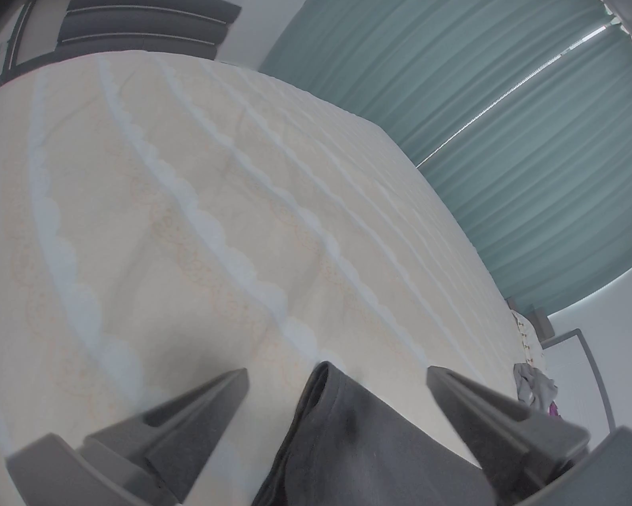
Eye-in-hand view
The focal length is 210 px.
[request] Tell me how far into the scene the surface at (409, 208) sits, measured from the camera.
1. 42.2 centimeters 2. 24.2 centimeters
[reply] 1. 42.2 centimeters
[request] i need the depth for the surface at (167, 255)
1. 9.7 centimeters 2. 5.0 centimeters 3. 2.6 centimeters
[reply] 1. 9.7 centimeters
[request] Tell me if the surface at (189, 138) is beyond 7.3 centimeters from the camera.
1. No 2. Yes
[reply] 2. Yes
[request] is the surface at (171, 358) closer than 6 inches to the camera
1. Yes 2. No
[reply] 1. Yes
